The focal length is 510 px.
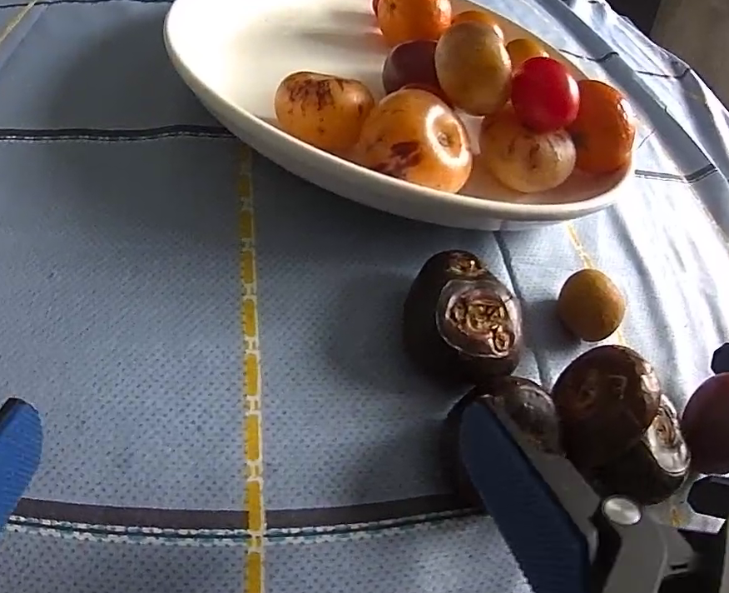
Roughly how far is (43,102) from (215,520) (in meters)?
0.213

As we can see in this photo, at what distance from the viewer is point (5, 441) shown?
81 millimetres

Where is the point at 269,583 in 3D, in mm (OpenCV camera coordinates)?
(-21, 76, 119)

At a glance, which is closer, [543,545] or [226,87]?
[543,545]

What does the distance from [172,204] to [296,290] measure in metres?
0.061

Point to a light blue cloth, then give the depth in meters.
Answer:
(59, 246), 0.161 meters

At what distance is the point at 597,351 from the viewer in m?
0.162

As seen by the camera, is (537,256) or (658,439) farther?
(537,256)

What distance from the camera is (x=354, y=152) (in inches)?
7.67

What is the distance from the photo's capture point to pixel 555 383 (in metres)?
0.173

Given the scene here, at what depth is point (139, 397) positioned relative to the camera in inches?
5.48

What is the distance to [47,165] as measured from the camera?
0.594ft

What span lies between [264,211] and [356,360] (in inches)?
2.81

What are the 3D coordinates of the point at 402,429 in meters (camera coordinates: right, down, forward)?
(0.013, 0.041, 0.158)

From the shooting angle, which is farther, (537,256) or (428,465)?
(537,256)

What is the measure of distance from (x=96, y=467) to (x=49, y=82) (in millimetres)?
208

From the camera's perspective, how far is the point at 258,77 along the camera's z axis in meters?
0.244

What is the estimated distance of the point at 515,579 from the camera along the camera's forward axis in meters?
0.135
